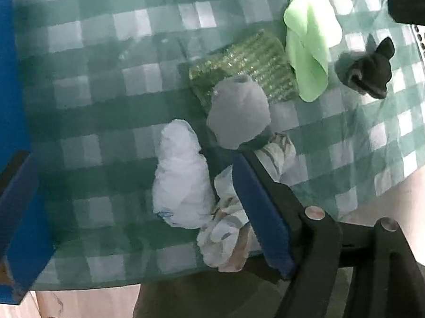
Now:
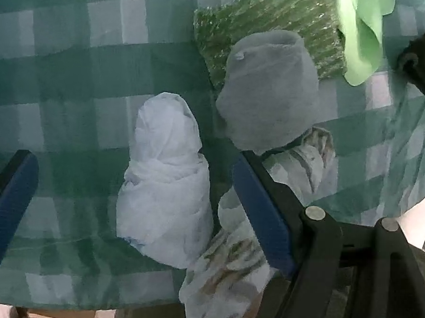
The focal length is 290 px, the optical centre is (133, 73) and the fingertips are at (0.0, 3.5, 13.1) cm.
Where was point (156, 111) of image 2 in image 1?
[171, 130]
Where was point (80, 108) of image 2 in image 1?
[123, 134]
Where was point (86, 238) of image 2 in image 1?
[132, 222]
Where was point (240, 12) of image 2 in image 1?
[217, 65]
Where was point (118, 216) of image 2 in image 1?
[154, 198]
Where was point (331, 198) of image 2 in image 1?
[305, 184]
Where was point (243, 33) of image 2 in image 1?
[220, 78]
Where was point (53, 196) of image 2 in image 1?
[108, 195]
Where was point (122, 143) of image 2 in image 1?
[152, 154]
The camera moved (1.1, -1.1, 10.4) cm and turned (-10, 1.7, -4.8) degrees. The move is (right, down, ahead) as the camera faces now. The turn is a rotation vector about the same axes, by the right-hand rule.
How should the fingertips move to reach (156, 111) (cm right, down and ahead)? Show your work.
Same point in image 1: (171, 130)
Lens distortion: small
Without the rotation = (171, 130) rotated by (10, -1.7, 4.8) degrees = (159, 81)
Disparity in y = 81 − 111 = -30 px
Pixels from centre = 81 − 73 = 8 px
Depth = (focal length × move down − pixels from centre × move ahead) / disparity = (290 × (-1.1) − 8 × 10.4) / (-30) = (-319 − 83.2) / (-30) = -402.2 / (-30) = 13.4 cm
Right of the camera = (x − centre x) × depth / focal length = (156 − 133) × 13.4 / 290 = 1.1 cm
Down from the camera = (y − centre y) × depth / focal length = (111 − 73) × 13.4 / 290 = 1.8 cm
Offset = (right, down, depth) − fingertips = (1.1, 1.8, 13.4) − (0.0, 3.5, 13.1) = (1.1, -1.7, 0.3) cm
Is that point where the fingertips would close? maybe
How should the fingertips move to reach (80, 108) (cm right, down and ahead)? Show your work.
Same point in image 1: (123, 134)
Lens distortion: small
Without the rotation = (123, 134) rotated by (10, -1.7, 4.8) degrees = (112, 81)
Disparity in x = 112 − 80 = 32 px
Pixels from centre = 112 − 133 = -21 px
Depth = (focal length × move right − pixels from centre × move ahead) / disparity = (290 × 1.1 − (-21) × 10.4) / 32 = (319 − (-218.4)) / 32 = 537.4 / 32 = 16.8 cm
Right of the camera = (x − centre x) × depth / focal length = (80 − 133) × 16.8 / 290 = -3.1 cm
Down from the camera = (y − centre y) × depth / focal length = (108 − 73) × 16.8 / 290 = 2.0 cm
Offset = (right, down, depth) − fingertips = (-3.1, 2.0, 16.8) − (0.0, 3.5, 13.1) = (-3.1, -1.5, 3.7) cm
Is that point where the fingertips would close? no
